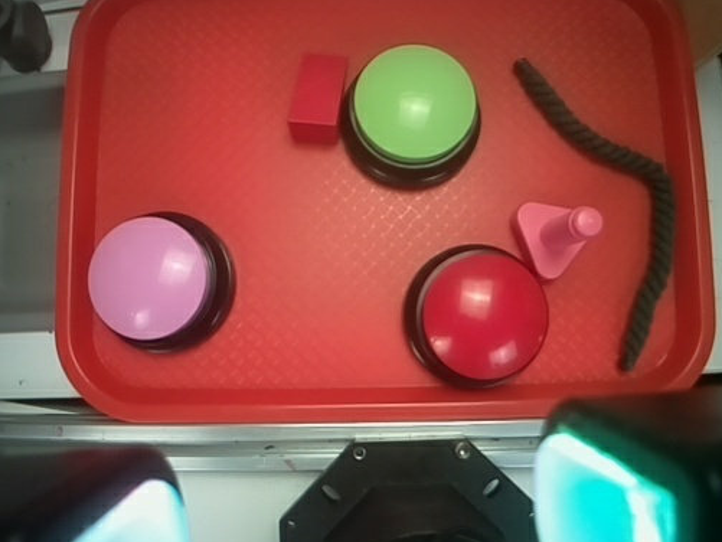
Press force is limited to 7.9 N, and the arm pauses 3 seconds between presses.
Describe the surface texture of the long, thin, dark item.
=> It has a twisted, ridged texture like braided cord.
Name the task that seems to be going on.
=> Possibly pressing buttons or handling objects on a tray
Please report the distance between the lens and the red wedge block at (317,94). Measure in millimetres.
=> Roughly 300mm.
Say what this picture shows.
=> A red tray seen from above holds three domed buttons, a red block, a pink triangular piece with a knob and a dark rope, with gripper parts at the bottom edge.
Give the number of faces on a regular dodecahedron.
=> 12 faces
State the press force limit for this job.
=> 7.9 N
